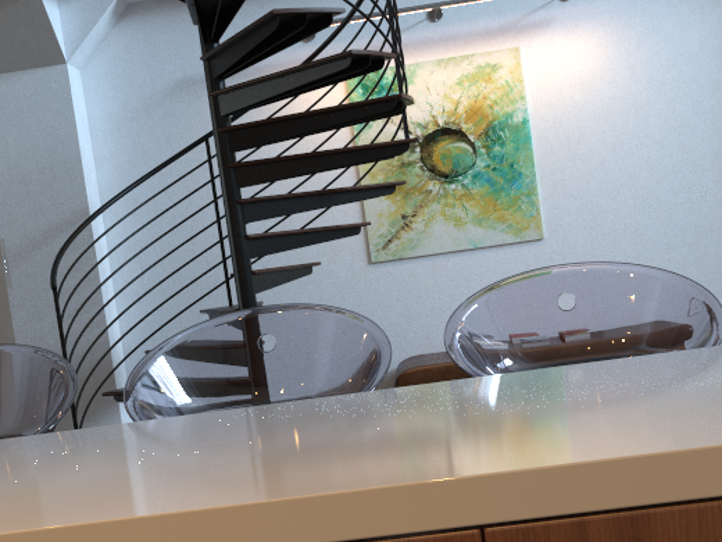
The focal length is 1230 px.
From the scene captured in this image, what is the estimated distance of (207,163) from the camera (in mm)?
7918

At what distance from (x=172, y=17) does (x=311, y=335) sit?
18.8 ft

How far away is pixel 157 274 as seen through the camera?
313 inches

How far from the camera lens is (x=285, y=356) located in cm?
258

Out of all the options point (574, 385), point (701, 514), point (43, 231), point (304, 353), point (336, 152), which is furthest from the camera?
point (43, 231)

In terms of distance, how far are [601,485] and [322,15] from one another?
4.73 m

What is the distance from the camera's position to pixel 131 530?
1.21m

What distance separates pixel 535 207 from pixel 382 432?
20.9 ft

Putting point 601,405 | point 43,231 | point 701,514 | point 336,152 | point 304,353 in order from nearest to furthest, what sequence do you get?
point 701,514 → point 601,405 → point 304,353 → point 336,152 → point 43,231

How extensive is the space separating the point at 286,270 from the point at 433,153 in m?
1.48

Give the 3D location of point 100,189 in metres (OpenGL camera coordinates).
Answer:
(-1.68, 0.52, -7.95)

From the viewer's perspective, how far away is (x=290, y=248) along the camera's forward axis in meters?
6.68

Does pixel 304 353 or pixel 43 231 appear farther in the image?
pixel 43 231

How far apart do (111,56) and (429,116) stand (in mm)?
2066

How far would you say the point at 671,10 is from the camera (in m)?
7.77

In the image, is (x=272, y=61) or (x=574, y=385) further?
(x=272, y=61)

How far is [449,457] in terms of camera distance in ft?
4.32

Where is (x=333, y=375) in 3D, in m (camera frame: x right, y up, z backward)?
(-0.06, -0.22, -2.52)

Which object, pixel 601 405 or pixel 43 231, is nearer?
pixel 601 405

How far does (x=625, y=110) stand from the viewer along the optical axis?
7.79 meters

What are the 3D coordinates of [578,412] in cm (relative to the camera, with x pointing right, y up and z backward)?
(27, -17, -153)

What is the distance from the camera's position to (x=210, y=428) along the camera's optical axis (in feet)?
6.14

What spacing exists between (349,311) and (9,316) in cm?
592
